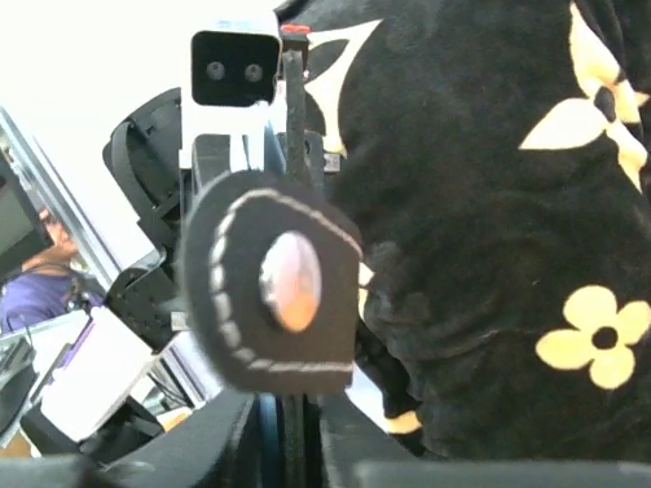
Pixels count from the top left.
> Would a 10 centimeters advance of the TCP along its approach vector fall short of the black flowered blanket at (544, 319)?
Yep.
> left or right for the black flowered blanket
Looks like right.
